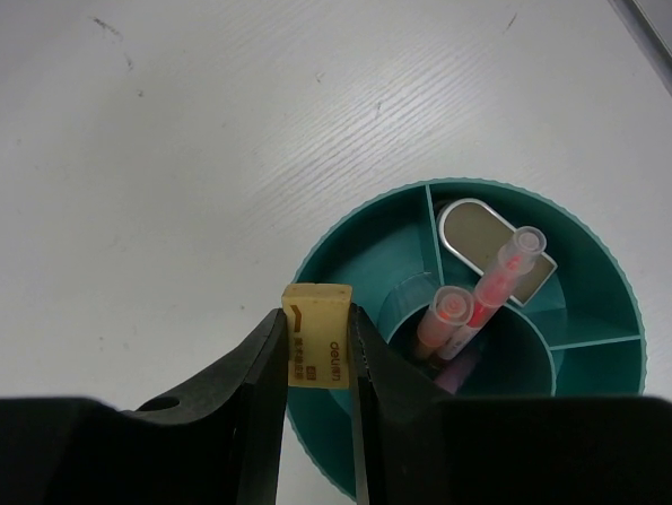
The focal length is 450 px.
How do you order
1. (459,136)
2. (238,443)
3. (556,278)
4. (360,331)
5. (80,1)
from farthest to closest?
1. (80,1)
2. (459,136)
3. (556,278)
4. (360,331)
5. (238,443)

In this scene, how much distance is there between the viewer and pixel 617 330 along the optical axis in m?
0.181

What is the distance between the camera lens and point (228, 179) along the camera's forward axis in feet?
0.932

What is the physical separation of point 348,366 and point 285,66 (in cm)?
20.8

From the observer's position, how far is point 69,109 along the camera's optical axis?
0.293 meters

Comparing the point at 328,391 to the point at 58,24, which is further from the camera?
the point at 58,24

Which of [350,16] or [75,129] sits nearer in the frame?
[350,16]

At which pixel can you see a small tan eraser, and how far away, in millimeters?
(317, 307), 136 millimeters

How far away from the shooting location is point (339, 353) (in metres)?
0.139

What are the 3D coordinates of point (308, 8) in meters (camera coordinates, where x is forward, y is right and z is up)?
(0.274, -0.017, 0.150)

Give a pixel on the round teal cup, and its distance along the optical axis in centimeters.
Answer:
(361, 228), 23.8 centimeters

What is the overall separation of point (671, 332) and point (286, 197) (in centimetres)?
24.4

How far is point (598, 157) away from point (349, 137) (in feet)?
0.482

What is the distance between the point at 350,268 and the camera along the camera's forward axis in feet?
0.800

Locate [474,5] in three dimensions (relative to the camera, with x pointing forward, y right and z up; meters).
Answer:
(0.264, 0.082, 0.146)

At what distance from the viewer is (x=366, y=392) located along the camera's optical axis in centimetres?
8.2

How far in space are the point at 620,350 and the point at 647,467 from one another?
0.607 feet

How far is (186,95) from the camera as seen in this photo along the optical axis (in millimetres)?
285

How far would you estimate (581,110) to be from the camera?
0.260m
